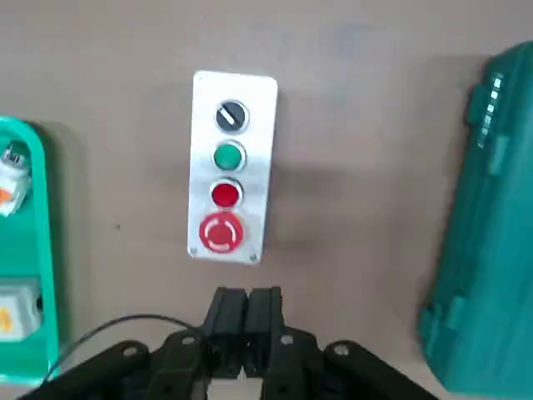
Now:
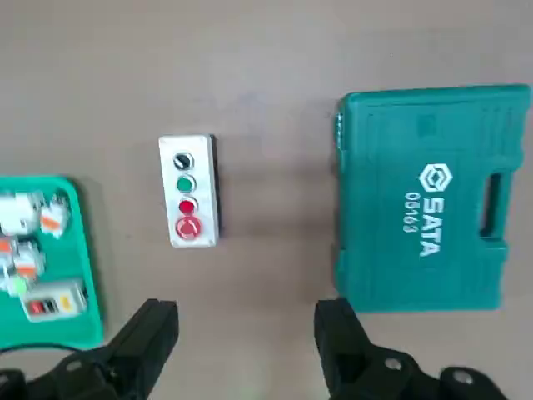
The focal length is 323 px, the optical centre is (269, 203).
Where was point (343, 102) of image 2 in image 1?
[517, 54]
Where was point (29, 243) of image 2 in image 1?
out of view
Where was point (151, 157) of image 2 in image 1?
[171, 109]
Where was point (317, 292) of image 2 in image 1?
[386, 349]
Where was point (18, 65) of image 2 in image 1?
out of view
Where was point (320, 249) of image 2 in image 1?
[404, 285]
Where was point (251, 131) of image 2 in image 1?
[338, 90]
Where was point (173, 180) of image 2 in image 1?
[210, 146]
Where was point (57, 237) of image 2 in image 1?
[4, 213]
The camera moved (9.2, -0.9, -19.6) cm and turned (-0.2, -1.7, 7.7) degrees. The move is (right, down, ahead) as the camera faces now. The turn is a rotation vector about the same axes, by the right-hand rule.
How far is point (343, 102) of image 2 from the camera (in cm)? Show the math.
In image 1: (517, 54)
Lens distortion: small
Without the rotation = (517, 54) rotated by (0.2, 1.7, -7.7) degrees = (510, 16)
Shift in x = 510 - 343 = 167 px
Pixels from centre = 510 - 269 = 241 px
Depth = (focal length · move right - pixels from centre · move ahead) / shift = (323 · 9.2 - 241 · (-19.6)) / 167 = (2971.6 - (-4723.6)) / 167 = 7695.2 / 167 = 46.1 cm
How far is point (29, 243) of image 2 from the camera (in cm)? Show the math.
In image 1: out of view, so can't triangulate
Depth ≈ 56.8 cm
